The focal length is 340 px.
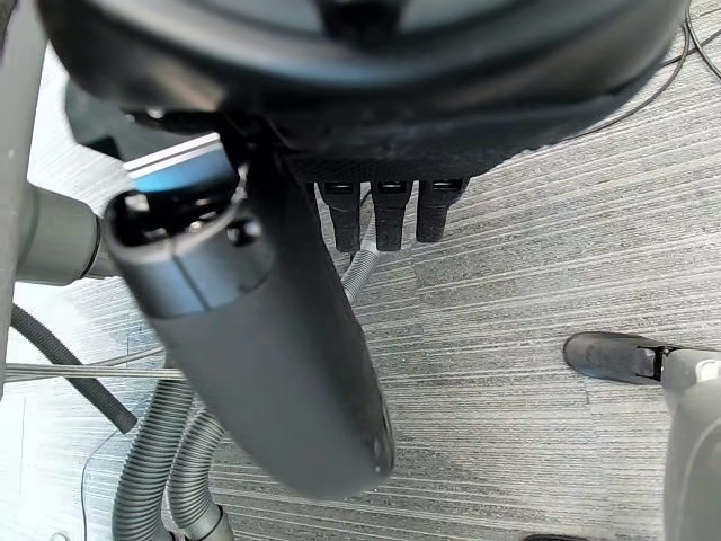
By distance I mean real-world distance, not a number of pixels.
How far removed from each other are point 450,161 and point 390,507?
0.721m

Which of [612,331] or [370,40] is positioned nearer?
[370,40]

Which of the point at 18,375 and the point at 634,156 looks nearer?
the point at 18,375

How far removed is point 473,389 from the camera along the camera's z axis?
59.9 centimetres

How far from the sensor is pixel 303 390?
0.063 metres

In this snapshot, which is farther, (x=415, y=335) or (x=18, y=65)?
(x=415, y=335)

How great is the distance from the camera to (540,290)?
1.861ft

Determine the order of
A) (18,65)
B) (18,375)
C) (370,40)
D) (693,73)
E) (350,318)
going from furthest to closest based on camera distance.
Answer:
1. (693,73)
2. (18,375)
3. (18,65)
4. (350,318)
5. (370,40)

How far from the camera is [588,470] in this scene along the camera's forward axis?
512 millimetres

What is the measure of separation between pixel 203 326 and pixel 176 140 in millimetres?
29

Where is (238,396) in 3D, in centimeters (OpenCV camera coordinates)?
(-2.3, 2.1, 6.1)

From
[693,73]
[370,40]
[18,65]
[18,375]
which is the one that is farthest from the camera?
[693,73]

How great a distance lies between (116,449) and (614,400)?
1254 millimetres

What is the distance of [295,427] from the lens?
0.217 feet

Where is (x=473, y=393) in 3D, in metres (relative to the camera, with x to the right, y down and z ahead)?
(0.189, 0.202, 0.598)

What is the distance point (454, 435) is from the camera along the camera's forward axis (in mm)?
604

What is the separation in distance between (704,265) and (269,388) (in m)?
0.647

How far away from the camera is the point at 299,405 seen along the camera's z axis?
2.51 inches

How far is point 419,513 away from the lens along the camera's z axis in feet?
2.016

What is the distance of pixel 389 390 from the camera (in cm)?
66.9

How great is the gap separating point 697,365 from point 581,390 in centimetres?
21.7

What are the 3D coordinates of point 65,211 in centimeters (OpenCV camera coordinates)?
(-23.6, -5.3, 26.8)

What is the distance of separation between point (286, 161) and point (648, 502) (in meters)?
0.675
